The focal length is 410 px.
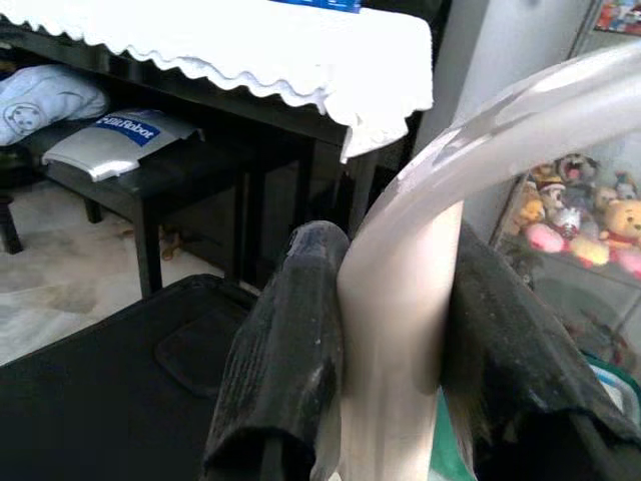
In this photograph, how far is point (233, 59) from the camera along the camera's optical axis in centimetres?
54.5

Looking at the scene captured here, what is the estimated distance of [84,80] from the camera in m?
0.869

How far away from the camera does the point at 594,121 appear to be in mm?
61

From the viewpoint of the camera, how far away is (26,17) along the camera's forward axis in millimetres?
744

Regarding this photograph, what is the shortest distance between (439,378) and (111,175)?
75.5cm

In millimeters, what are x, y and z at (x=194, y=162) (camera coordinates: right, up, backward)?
(-253, 143, -811)

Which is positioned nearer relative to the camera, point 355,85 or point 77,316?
point 355,85

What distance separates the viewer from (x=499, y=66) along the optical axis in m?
0.959

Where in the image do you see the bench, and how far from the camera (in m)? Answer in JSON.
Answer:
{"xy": [191, 170], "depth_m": 0.801}

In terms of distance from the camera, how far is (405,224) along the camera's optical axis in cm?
5.8

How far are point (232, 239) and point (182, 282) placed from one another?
7.06 inches

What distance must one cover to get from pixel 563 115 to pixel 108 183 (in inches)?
30.29

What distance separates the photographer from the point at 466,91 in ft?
3.330

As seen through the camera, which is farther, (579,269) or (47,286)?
(47,286)

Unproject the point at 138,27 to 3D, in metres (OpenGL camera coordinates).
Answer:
(-0.278, 0.313, -0.616)

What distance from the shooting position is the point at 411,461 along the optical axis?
8.4 centimetres

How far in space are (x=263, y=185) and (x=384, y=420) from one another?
0.938 metres

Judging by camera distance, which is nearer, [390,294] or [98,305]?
[390,294]
